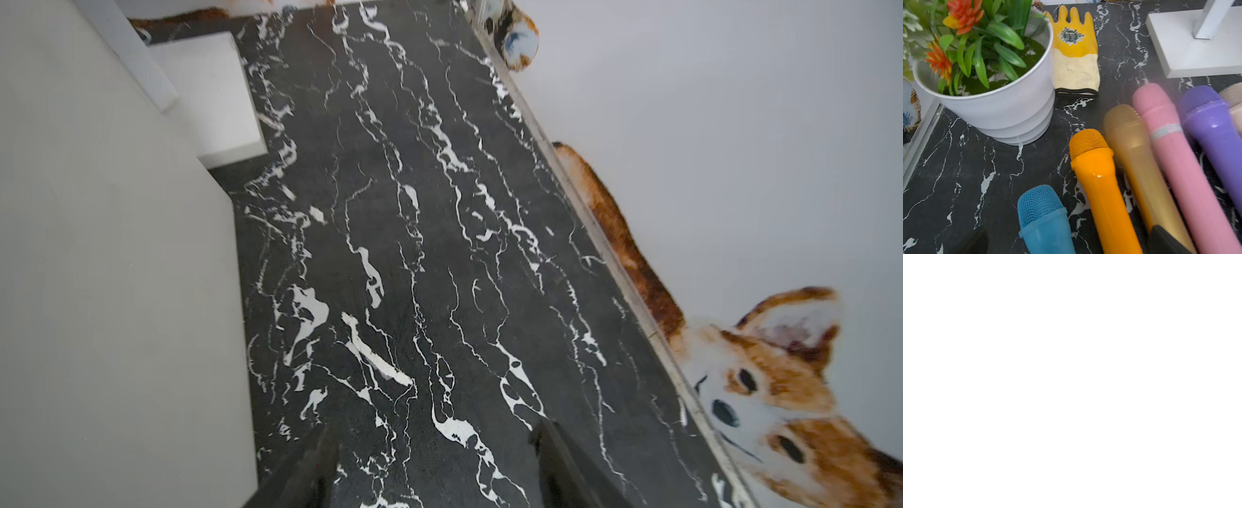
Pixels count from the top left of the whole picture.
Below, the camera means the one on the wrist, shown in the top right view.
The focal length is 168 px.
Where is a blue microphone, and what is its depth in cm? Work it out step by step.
Pixel: (1050, 239)
Edge pixels: (1028, 250), (1071, 237)
Size in pixels = sqrt((1071 - 1028)^2 + (250 - 237)^2) = 45 px
Real size ≈ 3.9 cm
Depth = focal length * real size / size in pixels = 168 * 3.9 / 45 = 14.6 cm
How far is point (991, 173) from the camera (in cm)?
22.0
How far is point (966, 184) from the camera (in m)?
0.22
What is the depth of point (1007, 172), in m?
0.22
